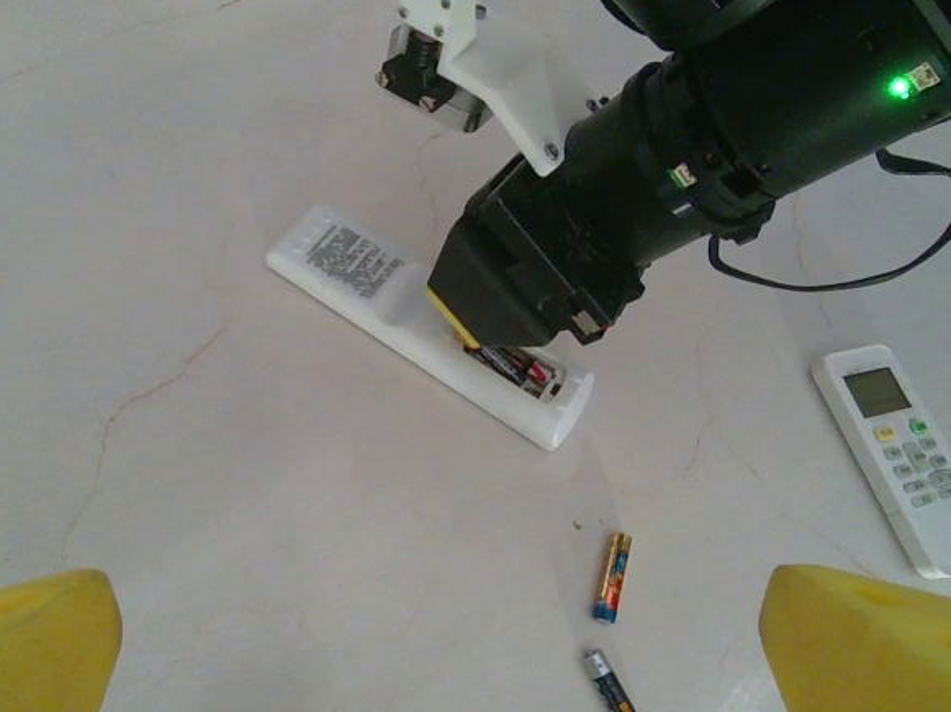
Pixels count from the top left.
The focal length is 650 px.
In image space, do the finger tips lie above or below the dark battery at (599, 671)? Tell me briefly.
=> The finger tips appear above the dark battery at (599, 671) in the picture.
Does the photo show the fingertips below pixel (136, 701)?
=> No.
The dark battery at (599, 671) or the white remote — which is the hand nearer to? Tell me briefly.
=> Looks like the dark battery.
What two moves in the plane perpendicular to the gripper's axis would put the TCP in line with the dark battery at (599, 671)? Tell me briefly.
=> Shift 0.074 m to the right and 0.177 m down.
